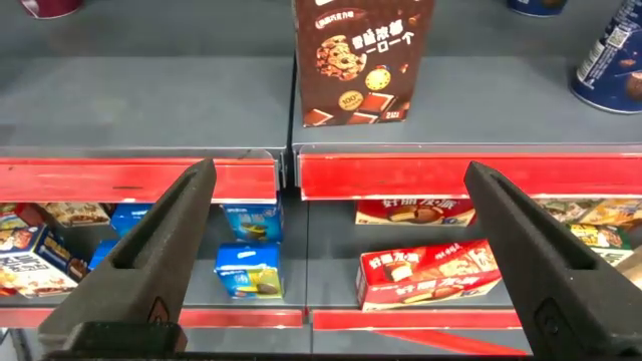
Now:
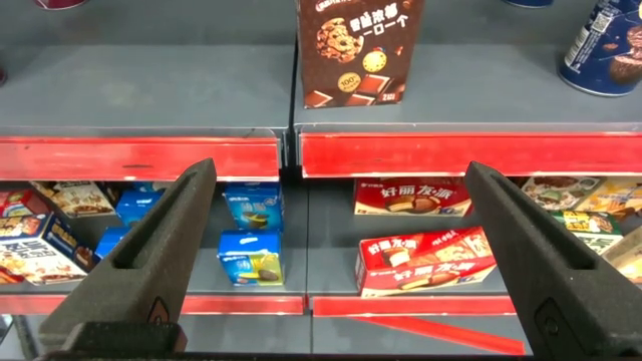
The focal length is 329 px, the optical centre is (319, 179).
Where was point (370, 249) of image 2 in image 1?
[371, 263]
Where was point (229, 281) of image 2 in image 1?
[227, 294]
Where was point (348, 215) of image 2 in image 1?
[349, 226]
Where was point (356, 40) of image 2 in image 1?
[359, 58]
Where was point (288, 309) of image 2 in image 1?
[287, 322]
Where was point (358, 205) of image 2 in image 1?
[359, 215]
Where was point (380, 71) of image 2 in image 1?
[384, 89]
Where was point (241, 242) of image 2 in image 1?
[239, 256]
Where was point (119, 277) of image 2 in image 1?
on the gripper
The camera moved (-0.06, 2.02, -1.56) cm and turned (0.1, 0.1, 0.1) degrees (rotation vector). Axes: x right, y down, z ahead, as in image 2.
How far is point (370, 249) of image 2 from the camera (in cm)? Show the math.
Match in image 1: (371, 263)
Lens distortion: small
Without the rotation = (371, 263) rotated by (-0.1, -0.1, -0.1) degrees = (371, 263)
Disparity in y = 263 − 249 = 14 px
Pixels from centre = 263 − 179 = 84 px
Depth = (focal length × move down − pixels from centre × move ahead) / disparity = (329 × 2.02 − 84 × (-1.56)) / 14 = (664.58 − (-131.04)) / 14 = 795.62 / 14 = 56.8 cm
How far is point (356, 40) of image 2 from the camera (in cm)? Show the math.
Match in image 1: (359, 58)
Lens distortion: small
Without the rotation = (359, 58) rotated by (-0.1, -0.1, -0.1) degrees = (358, 59)
Disparity in y = 59 − 40 = 19 px
Pixels from centre = 59 − 179 = -120 px
Depth = (focal length × move down − pixels from centre × move ahead) / disparity = (329 × 2.02 − (-120) × (-1.56)) / 19 = (664.58 − 187.2) / 19 = 477.38 / 19 = 25.1 cm
